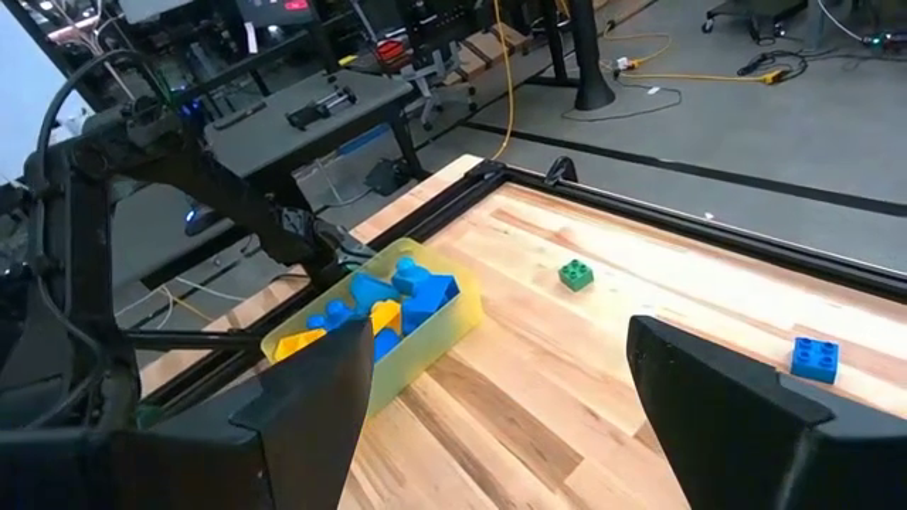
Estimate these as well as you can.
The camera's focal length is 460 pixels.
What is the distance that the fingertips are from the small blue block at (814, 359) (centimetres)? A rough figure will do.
44 cm
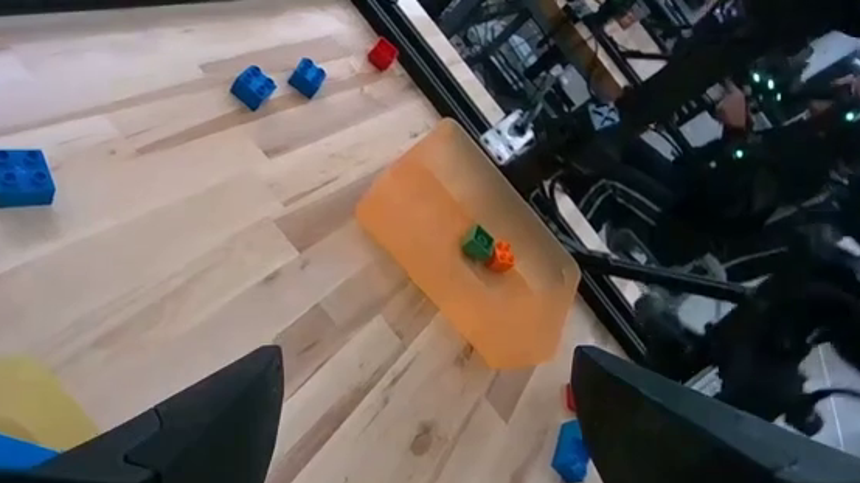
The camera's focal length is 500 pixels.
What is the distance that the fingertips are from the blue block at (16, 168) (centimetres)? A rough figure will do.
34 cm
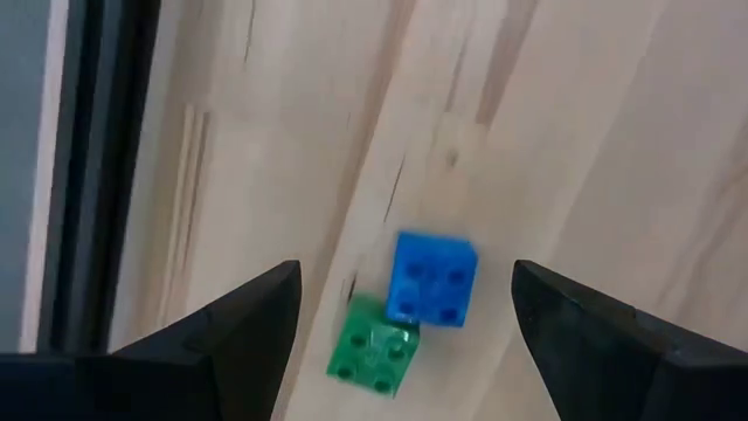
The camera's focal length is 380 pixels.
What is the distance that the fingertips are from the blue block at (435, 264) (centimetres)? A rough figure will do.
3 cm
